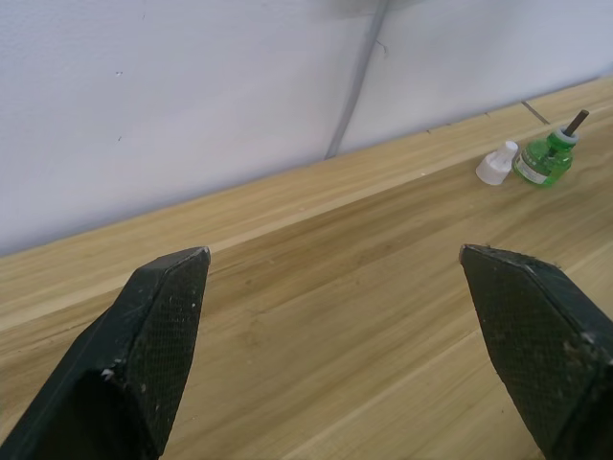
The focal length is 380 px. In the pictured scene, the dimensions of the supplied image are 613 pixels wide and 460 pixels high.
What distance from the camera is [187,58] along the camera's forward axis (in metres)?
0.22

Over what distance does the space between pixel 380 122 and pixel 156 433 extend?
1.144 ft

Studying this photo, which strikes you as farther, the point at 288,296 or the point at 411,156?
the point at 411,156

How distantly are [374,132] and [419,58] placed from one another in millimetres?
77

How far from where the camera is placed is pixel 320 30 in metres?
0.26

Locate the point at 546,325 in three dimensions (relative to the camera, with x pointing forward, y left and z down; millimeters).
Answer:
(69, -44, 18)

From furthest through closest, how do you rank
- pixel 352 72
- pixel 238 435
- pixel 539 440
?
pixel 352 72 > pixel 238 435 > pixel 539 440

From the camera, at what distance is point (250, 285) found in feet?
0.88

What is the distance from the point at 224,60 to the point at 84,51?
0.08m

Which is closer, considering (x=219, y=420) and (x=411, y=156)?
(x=219, y=420)

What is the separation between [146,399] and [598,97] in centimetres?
67.0

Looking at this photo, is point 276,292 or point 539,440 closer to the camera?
point 539,440

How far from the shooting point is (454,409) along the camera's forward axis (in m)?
0.23

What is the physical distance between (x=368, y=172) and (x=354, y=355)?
0.18 metres

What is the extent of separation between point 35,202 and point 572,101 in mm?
615

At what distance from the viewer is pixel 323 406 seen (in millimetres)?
224

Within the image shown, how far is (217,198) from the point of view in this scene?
12.24 inches

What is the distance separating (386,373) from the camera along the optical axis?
0.794ft

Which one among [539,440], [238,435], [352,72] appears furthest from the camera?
[352,72]

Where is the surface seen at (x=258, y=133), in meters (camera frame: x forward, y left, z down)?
(0.299, 0.039, -0.074)

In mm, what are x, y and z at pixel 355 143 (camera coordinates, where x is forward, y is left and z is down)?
(375, -47, -84)

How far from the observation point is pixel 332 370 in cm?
23.8

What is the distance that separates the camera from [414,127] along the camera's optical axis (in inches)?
16.16
